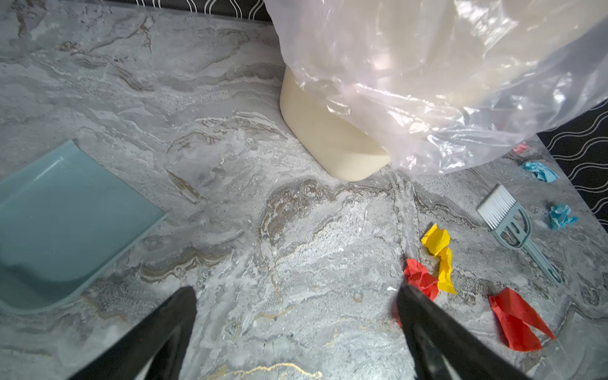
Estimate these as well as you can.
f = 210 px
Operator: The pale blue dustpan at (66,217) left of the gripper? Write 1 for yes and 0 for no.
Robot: 1
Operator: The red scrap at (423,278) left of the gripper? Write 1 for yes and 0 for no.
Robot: 0
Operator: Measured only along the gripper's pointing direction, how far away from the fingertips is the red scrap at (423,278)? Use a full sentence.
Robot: The along-axis distance from the fingertips to the red scrap at (423,278) works out to 13.9 centimetres.
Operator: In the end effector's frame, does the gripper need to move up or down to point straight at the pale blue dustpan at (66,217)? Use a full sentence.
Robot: To aim directly at the pale blue dustpan at (66,217), the end effector must shift, in its own frame, down.
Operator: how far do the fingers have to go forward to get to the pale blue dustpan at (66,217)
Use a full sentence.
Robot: Measured along the approach axis, the fingertips are short of the pale blue dustpan at (66,217) by 11.2 centimetres.
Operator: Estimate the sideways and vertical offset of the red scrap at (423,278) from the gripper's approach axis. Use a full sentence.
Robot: In the tool frame, pointing the fingers straight at the red scrap at (423,278) calls for a shift of 17.2 centimetres right and 15.6 centimetres down.
